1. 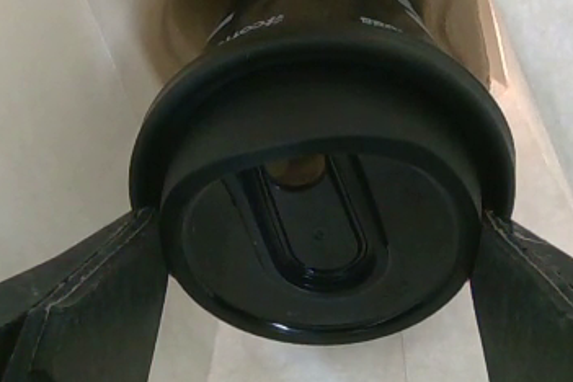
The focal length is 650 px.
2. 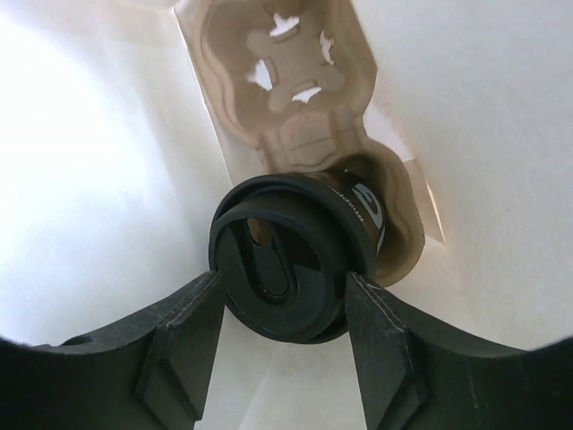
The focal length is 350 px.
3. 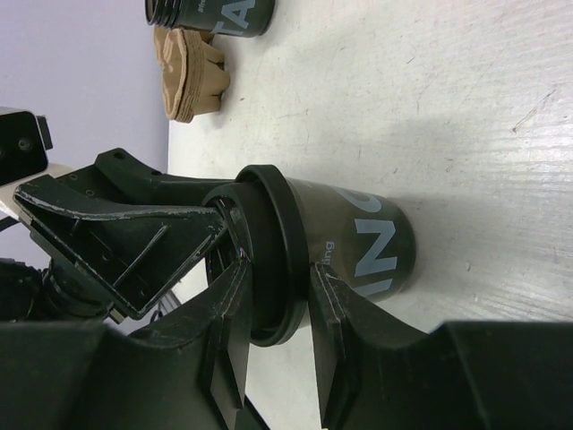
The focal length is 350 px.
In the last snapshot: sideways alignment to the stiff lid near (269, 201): left 0.4 cm
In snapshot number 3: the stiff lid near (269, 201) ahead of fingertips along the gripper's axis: 2.1 cm
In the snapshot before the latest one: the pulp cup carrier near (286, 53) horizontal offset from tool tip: right 0.4 cm
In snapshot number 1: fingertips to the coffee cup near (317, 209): 1.7 cm
